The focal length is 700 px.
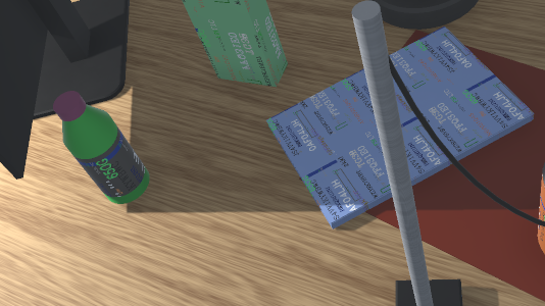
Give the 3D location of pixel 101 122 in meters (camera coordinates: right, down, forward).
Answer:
(-0.178, -0.032, 0.725)

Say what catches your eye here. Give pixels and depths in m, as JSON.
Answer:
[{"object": "bottle", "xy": [101, 149], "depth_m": 0.730}, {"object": "book", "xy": [348, 133], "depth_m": 0.767}]

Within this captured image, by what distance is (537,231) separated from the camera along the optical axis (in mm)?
657

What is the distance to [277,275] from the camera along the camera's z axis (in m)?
0.70

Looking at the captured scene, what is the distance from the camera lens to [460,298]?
0.62 meters

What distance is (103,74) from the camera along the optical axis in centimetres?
93.2

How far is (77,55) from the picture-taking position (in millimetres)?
955

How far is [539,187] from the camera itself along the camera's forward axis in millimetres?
683

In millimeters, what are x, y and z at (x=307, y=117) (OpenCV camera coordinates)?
(40, -40, 795)

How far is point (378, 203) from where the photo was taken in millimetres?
715

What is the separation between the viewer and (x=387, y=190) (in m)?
0.71
